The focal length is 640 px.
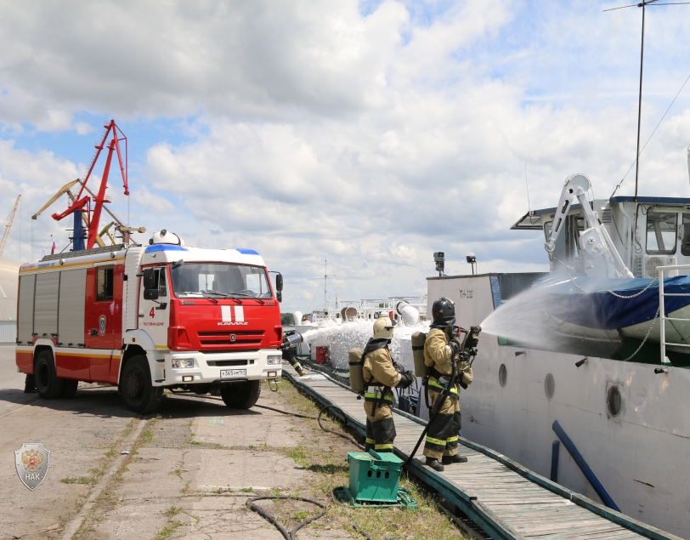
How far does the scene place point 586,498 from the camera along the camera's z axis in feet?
20.8

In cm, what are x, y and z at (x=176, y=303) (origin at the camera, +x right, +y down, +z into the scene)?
(-294, 58, 1121)

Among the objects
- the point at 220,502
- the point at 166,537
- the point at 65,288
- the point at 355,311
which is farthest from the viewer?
the point at 355,311

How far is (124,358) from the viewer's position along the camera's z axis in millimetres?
12516

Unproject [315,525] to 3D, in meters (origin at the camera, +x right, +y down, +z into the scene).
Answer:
(-0.27, 2.38, 5.99)

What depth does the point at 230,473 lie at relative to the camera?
7.92m

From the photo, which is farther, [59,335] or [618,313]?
[59,335]

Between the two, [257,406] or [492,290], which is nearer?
[492,290]

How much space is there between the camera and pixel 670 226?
37.9ft

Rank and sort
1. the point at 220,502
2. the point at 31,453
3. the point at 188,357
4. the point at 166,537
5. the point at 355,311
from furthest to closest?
1. the point at 355,311
2. the point at 188,357
3. the point at 31,453
4. the point at 220,502
5. the point at 166,537

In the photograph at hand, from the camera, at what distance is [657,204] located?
1140 cm

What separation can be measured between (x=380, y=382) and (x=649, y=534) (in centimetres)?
312

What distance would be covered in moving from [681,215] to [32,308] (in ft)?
45.8

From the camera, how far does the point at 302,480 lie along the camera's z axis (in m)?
7.65

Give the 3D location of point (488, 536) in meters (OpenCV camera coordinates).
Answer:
(1.43, 2.65, 6.41)

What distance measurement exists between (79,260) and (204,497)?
8594 mm

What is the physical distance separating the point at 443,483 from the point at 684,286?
3808 mm

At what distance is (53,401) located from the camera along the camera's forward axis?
1437 centimetres

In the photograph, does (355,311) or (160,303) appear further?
(355,311)

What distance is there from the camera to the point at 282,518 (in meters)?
6.16

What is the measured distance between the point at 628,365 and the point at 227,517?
194 inches

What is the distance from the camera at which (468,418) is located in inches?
491

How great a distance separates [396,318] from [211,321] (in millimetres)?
17355
